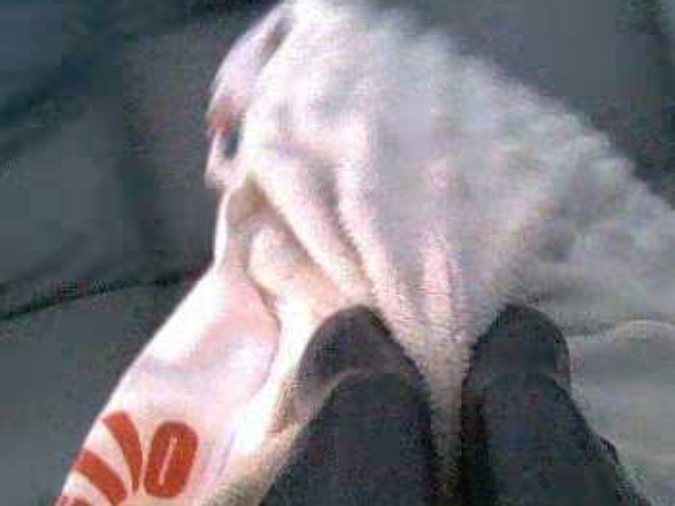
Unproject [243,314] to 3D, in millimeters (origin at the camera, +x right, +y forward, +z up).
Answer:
(-17, 141, -11)

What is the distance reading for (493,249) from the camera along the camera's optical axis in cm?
10.7

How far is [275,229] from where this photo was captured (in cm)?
13.5

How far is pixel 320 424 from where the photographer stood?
72 millimetres

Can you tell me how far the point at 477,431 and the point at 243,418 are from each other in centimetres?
6.6

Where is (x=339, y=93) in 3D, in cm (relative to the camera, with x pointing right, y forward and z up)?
(0.1, 15.1, 3.0)

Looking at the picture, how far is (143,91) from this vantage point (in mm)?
807

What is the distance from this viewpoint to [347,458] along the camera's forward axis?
6.6cm

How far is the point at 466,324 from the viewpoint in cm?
9.2

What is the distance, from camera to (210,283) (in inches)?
5.86

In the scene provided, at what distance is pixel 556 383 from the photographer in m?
0.08

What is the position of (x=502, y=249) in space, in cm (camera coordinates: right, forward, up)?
(2.3, 10.8, 0.0)

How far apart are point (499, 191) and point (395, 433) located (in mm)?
64

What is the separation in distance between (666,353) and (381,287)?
4.9 centimetres

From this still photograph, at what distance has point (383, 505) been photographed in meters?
0.06
